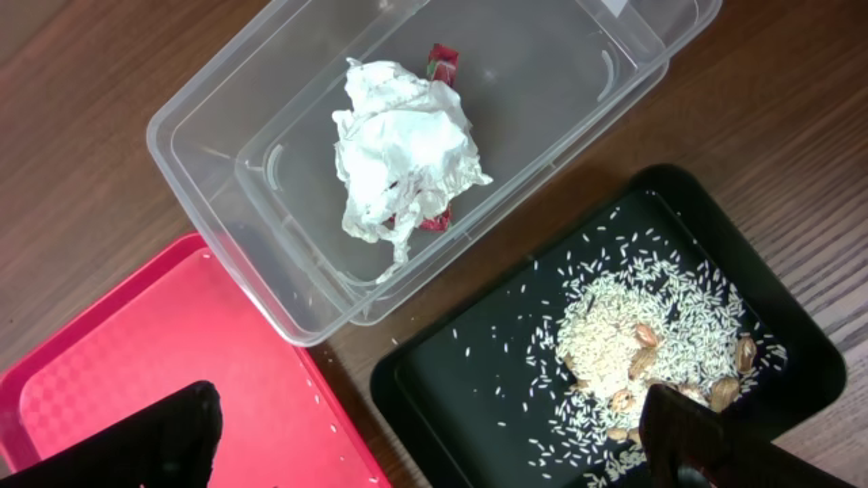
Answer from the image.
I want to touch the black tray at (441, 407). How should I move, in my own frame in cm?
0.8 right / 19.4 down / 19.2 forward
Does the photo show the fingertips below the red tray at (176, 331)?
yes
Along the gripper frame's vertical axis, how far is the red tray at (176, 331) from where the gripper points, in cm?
16.1 down
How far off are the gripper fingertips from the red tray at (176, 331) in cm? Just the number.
37.0
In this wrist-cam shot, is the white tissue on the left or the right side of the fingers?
left
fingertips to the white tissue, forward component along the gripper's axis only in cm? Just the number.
24.1
